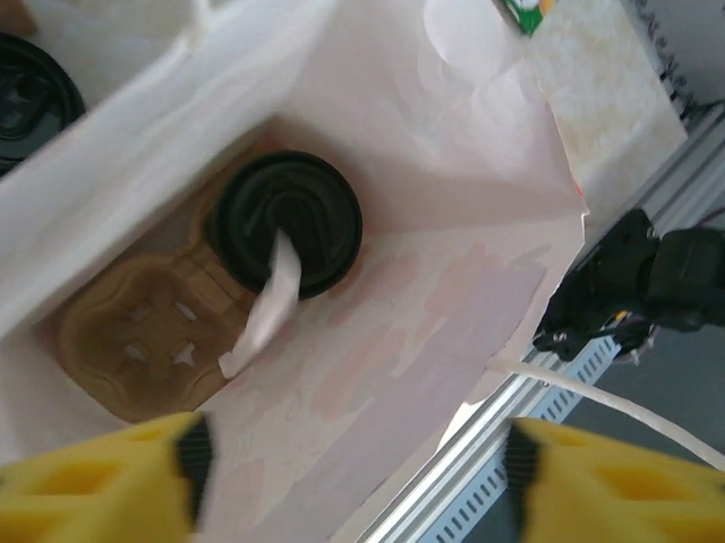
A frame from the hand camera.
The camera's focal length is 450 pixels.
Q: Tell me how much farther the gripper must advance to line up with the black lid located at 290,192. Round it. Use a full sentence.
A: Moving straight along its axis, the tool tip reaches the level of the black lid located at 290,192 after 7 in.
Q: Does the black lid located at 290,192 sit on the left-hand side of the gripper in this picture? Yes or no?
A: yes
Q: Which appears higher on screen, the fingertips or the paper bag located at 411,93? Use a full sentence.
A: The paper bag located at 411,93 is higher in the photo.
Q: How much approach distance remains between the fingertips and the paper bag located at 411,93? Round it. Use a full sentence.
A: Counting only the direction the gripper points, the paper bag located at 411,93 is ahead of the jaw tips by 5 in.
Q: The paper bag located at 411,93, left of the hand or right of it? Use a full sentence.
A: Measured against the claw, the paper bag located at 411,93 lies right.
